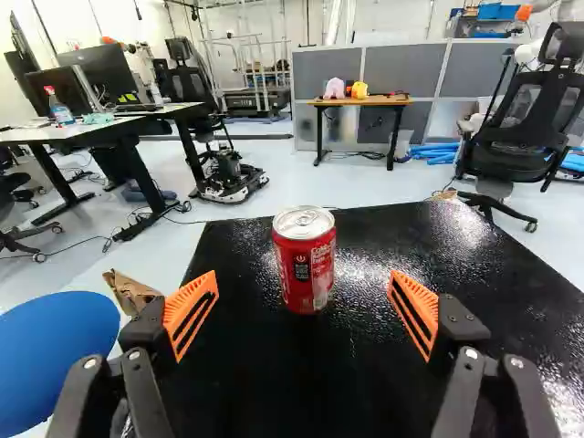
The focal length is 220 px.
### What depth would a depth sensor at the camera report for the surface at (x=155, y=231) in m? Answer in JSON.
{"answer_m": 1.746}

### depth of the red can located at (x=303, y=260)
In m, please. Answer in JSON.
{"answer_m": 0.185}

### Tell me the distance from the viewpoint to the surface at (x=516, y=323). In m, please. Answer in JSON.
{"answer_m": 0.214}

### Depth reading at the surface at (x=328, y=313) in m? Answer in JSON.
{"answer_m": 0.233}

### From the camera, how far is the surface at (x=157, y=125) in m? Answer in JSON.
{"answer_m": 1.583}

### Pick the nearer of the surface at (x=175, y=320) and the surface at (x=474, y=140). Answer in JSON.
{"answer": "surface at (x=175, y=320)"}

